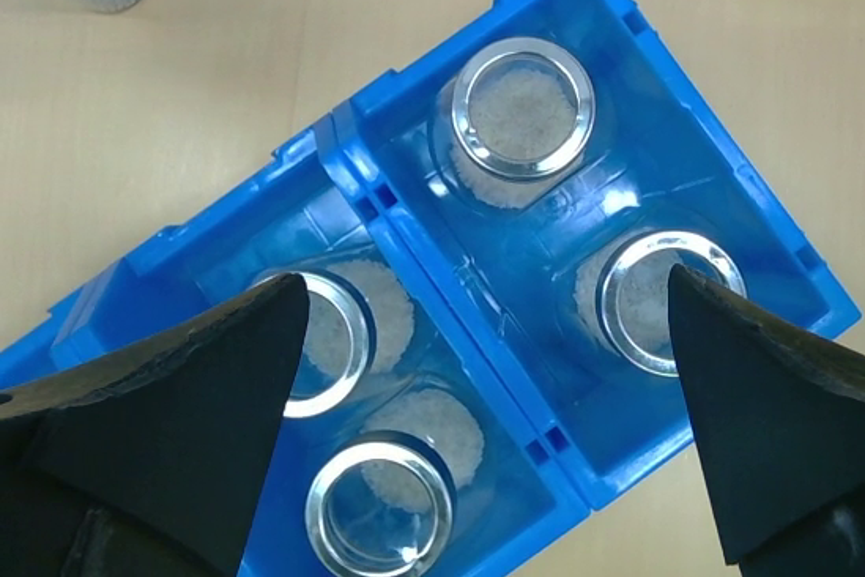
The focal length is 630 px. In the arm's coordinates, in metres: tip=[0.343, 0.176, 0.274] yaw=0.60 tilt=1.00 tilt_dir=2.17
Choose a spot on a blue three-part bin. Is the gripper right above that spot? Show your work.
Blue three-part bin: pixel (492, 256)
Where the gripper would land: (503, 283)
Error right in the image ≈ -0.007 m
Error up in the image ≈ 0.017 m
Image right, in the arm's axes = (cos(yaw), sin(yaw)) = (cos(0.60), sin(0.60)) = (0.825, 0.565)
Image up, in the arm's axes = (-sin(yaw), cos(yaw)) = (-0.565, 0.825)
Move = error right * image right + error up * image up = -0.007 * (0.825, 0.565) + 0.017 * (-0.565, 0.825) = (-0.015, 0.010) m
New position = tip + move = (0.343, 0.176) + (-0.015, 0.010) = (0.328, 0.186) m
Length of the move = sqrt((-0.015)^2 + 0.010^2) = 0.018 m
Lined up (within 0.02 m)? 0.018 < 0.02, so yes
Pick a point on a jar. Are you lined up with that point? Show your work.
Jar: pixel (516, 114)
Where the gripper would land: (503, 283)
Error right in the image ≈ 0.008 m
Error up in the image ≈ 0.078 m
Image right, in the arm's axes = (cos(yaw), sin(yaw)) = (cos(0.60), sin(0.60)) = (0.825, 0.565)
Image up, in the arm's axes = (-sin(yaw), cos(yaw)) = (-0.565, 0.825)
Move = error right * image right + error up * image up = 0.008 * (0.825, 0.565) + 0.078 * (-0.565, 0.825) = (-0.037, 0.069) m
New position = tip + move = (0.343, 0.176) + (-0.037, 0.069) = (0.306, 0.245) m
Length of the move = sqrt((-0.037)^2 + 0.069^2) = 0.078 m
Lined up (within 0.02 m)? 0.078 >= 0.02, so no
